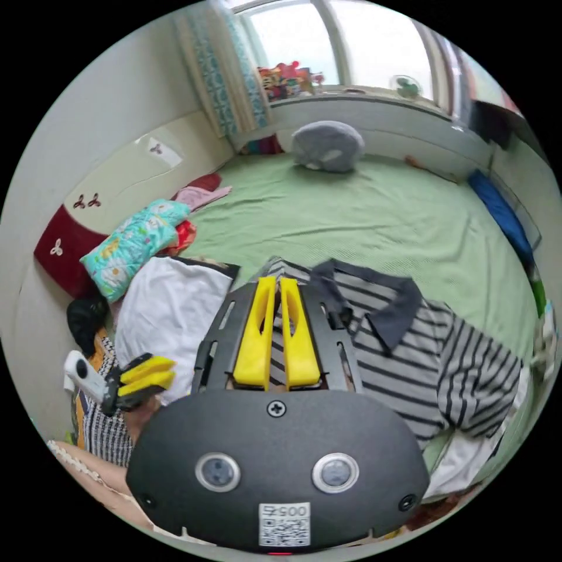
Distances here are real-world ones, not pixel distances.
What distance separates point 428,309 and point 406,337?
104 mm

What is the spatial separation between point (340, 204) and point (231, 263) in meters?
0.500

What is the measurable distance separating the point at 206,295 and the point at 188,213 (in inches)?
25.02

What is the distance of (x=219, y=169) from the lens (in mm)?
1177

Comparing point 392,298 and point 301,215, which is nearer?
point 392,298

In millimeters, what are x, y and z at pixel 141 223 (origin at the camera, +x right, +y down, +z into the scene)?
(-651, -284, 558)

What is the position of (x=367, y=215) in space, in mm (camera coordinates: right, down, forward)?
(326, -267, 553)

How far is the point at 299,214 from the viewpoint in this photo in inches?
24.13

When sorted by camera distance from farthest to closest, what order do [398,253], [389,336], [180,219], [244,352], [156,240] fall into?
1. [180,219]
2. [156,240]
3. [398,253]
4. [389,336]
5. [244,352]

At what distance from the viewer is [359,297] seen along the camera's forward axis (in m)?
0.379

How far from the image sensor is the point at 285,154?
3.614 feet

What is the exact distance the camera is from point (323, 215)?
587mm

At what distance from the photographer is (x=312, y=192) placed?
70.4 cm

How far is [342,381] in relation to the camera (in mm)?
57

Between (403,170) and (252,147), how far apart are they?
1247 millimetres

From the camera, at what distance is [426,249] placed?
1.326ft

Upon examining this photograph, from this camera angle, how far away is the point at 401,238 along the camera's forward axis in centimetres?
45.9

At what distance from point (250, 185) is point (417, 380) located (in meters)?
1.129

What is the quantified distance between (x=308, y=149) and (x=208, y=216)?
0.678 meters

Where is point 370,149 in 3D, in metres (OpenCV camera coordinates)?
(0.638, -0.986, 0.852)

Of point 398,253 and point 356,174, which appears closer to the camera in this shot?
point 398,253

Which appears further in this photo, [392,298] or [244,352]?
[392,298]

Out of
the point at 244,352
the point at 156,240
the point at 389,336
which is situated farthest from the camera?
the point at 156,240
